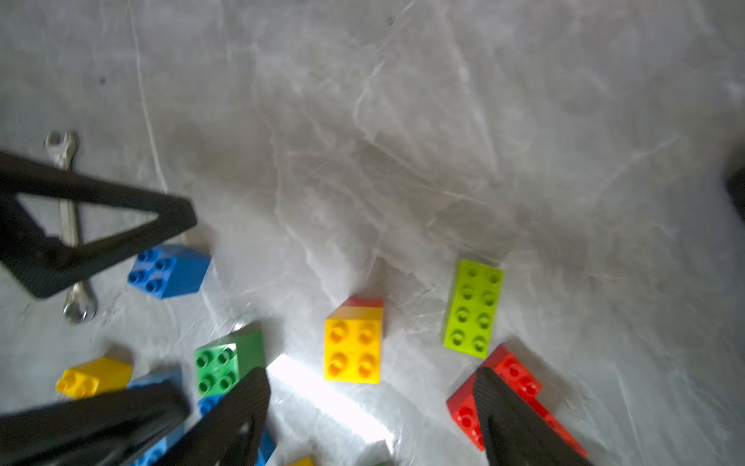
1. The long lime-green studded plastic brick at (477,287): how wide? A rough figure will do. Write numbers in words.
three centimetres
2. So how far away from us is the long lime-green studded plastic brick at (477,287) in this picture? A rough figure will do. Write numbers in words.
twenty centimetres
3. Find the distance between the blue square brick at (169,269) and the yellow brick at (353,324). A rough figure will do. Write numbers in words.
fifteen centimetres
